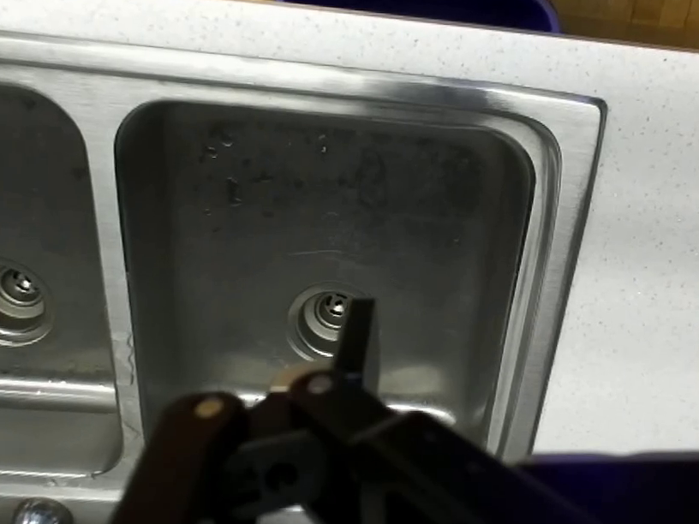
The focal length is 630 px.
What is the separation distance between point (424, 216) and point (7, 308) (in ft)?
1.705

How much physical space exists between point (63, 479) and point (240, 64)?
0.495 m

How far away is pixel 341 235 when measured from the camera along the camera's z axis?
70.5 cm

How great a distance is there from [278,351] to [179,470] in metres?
0.696

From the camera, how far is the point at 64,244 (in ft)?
2.436

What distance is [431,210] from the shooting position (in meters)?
0.679

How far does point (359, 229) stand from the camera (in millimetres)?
699

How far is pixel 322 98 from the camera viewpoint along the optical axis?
51.1cm

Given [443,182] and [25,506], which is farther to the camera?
[25,506]

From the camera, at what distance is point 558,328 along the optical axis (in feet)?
1.923

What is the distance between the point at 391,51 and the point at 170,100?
18.4cm

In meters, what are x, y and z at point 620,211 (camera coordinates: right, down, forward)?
(0.240, -0.044, 0.530)

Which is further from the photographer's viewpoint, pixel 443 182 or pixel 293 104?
pixel 443 182

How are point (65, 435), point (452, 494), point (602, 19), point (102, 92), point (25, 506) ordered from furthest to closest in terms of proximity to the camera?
point (602, 19) > point (65, 435) > point (25, 506) > point (102, 92) > point (452, 494)

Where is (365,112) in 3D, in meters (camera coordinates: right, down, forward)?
(0.014, -0.123, 0.514)

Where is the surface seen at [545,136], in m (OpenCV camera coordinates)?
(0.164, -0.105, 0.507)

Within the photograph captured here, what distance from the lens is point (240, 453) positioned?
0.108 m

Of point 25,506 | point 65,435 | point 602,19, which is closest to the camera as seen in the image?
point 25,506

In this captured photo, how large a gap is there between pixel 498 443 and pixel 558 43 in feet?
1.345

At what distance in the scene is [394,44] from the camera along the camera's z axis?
48.5cm

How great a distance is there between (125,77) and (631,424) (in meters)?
0.581

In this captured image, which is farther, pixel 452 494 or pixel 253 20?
pixel 253 20

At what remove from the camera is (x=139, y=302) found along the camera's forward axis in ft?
2.069
